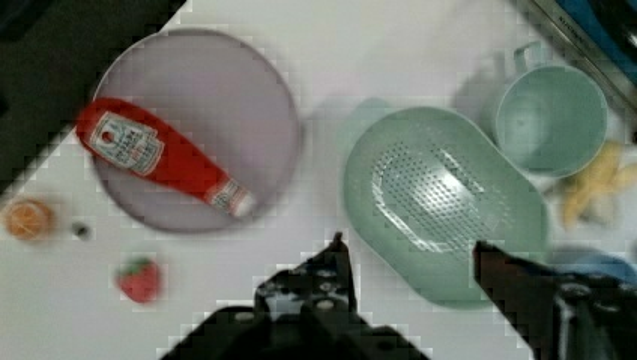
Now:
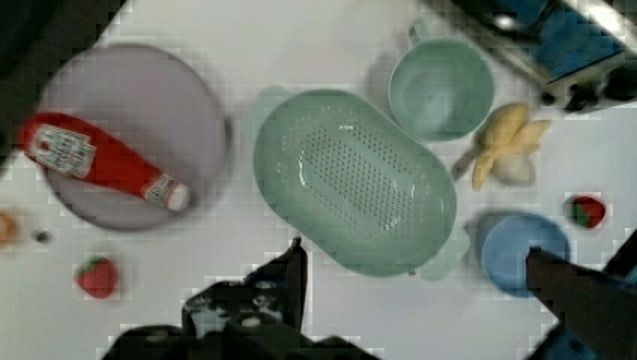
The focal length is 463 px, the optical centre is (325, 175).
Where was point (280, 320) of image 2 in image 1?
on the gripper
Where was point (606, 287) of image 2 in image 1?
on the gripper
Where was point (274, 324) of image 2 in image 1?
on the gripper
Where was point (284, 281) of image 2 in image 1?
on the gripper
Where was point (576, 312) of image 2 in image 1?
on the gripper
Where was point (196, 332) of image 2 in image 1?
on the gripper
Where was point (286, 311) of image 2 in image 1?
on the gripper
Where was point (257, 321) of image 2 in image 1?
on the gripper
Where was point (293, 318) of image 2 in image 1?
on the gripper
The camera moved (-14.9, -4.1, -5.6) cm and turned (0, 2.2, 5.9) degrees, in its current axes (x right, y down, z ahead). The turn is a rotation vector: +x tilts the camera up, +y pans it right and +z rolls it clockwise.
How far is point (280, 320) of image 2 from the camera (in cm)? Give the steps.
In image 1: it moves with the camera, so can't triangulate
Estimated depth ≈ 10.4 cm
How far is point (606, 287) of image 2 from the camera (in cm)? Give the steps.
In image 1: it moves with the camera, so can't triangulate
Estimated depth ≈ 12.6 cm
